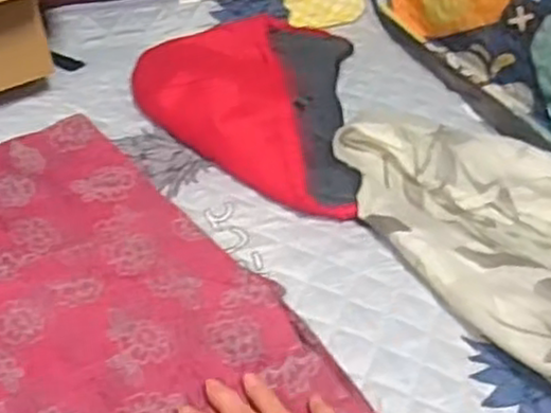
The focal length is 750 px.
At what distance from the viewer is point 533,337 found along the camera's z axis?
0.65m

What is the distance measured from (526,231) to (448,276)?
0.444ft

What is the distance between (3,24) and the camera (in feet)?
2.49

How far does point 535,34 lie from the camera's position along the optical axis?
103.6 centimetres

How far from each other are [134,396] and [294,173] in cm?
30.1

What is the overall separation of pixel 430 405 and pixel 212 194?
288 mm

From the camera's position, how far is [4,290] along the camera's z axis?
58.4 cm

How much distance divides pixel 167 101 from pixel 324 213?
0.21 meters

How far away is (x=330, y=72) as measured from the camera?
961mm

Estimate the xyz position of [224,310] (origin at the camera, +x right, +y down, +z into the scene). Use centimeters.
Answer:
(-4.7, 8.8, 62.5)

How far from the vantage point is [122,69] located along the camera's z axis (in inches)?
36.26

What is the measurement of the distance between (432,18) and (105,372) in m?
0.80

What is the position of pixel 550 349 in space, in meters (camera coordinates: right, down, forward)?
(0.209, 0.114, 0.633)

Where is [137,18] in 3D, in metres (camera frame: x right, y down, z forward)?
(-0.193, -0.255, 1.002)

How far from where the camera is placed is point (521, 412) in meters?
0.63

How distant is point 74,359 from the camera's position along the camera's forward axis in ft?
1.83

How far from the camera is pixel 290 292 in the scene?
2.198 feet
